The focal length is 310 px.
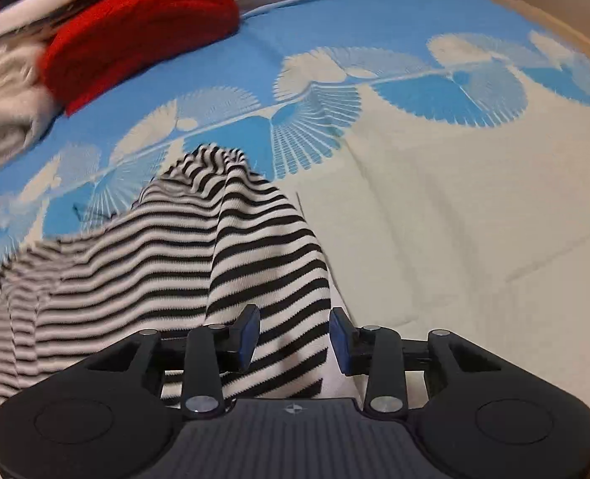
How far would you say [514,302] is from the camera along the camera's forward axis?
0.20 metres

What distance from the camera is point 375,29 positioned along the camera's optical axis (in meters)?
0.54

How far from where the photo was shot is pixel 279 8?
0.75 m

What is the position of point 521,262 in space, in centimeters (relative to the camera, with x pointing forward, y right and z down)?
(22.2, 19.8, 2.0)

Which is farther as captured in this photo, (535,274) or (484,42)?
(484,42)

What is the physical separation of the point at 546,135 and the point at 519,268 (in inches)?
8.88

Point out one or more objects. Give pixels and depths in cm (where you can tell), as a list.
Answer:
- small garment (230, 261)
- blue-and-cream bedspread (466, 219): 25.8 cm
- folded red knit (139, 34): 59.0 cm

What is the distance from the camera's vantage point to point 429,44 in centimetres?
47.5

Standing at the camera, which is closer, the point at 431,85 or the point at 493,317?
the point at 493,317

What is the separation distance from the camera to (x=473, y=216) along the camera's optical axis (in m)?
0.26

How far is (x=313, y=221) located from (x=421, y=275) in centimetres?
11.1

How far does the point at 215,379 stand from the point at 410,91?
17.38 inches

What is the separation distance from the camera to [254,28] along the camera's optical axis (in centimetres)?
67.2

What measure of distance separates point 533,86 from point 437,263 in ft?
1.33

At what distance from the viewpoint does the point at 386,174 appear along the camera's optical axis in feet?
1.01

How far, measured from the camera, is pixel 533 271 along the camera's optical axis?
214 mm

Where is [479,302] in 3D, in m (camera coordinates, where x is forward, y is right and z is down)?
(0.214, 0.145, 0.050)

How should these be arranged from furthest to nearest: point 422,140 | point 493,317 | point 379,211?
point 422,140 → point 379,211 → point 493,317
